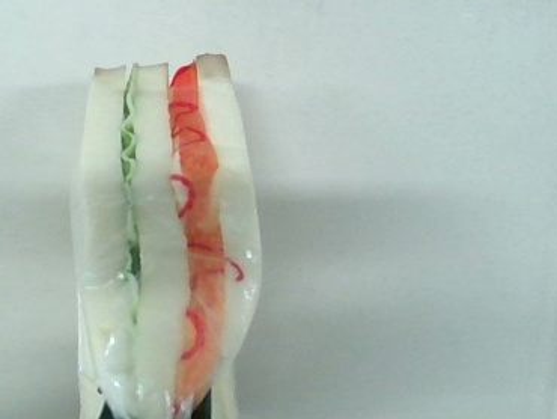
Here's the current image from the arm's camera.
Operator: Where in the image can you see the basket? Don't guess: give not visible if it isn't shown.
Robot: not visible
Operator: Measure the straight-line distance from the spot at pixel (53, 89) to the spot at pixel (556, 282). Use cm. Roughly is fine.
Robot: 25 cm.
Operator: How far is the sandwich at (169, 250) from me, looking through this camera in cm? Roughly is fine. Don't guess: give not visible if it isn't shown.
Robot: 13 cm.
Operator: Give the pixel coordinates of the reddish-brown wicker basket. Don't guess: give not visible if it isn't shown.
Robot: not visible
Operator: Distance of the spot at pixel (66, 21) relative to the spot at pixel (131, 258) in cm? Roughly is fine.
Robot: 13 cm.
